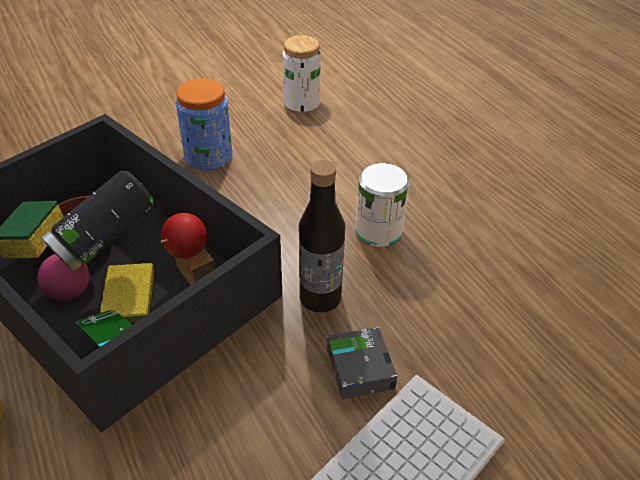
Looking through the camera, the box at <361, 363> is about 83.3 cm away.
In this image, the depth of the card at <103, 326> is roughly 85.1 cm.
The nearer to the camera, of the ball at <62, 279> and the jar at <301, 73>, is the ball.
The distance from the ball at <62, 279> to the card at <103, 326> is 9.6 cm.
